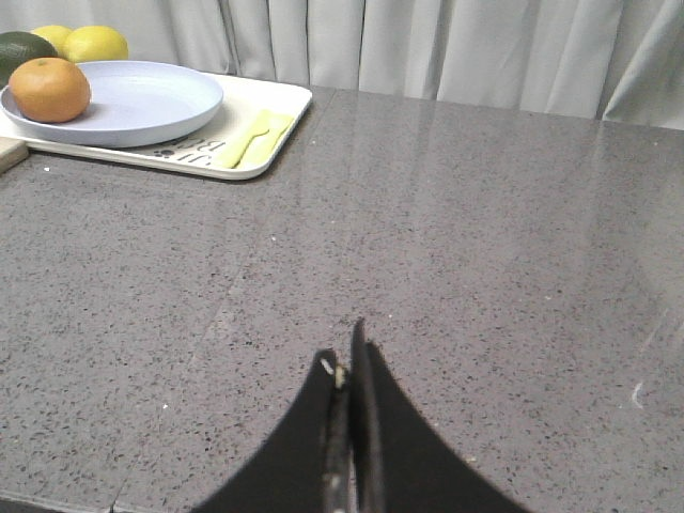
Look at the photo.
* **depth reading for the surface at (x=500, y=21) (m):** 0.664
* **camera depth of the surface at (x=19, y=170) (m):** 0.475
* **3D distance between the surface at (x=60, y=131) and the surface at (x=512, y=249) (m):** 0.409
